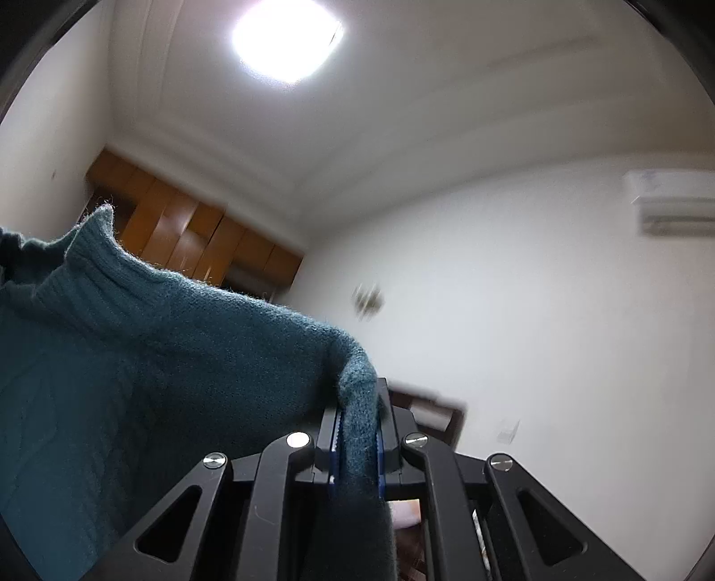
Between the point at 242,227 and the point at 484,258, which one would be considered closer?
the point at 484,258

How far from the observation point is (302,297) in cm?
324.6

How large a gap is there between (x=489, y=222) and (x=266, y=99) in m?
2.069

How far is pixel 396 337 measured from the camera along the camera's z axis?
1901 millimetres

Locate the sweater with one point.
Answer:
[133,357]

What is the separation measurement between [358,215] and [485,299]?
73.61 inches

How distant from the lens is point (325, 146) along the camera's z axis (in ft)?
6.916

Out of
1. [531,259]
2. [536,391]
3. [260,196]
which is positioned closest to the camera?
[536,391]

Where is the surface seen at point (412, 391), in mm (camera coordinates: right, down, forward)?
(310, 465, 1609)

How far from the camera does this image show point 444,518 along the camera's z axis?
0.047 m

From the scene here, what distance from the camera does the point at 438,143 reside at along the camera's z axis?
167.2 cm

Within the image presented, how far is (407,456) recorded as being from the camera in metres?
0.074

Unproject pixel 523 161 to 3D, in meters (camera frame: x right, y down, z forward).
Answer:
(1.118, -1.058, 1.442)

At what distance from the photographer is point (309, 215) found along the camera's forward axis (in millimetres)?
3203

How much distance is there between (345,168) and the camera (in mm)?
2288

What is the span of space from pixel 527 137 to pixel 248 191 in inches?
116.56

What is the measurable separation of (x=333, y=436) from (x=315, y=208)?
3.253 metres
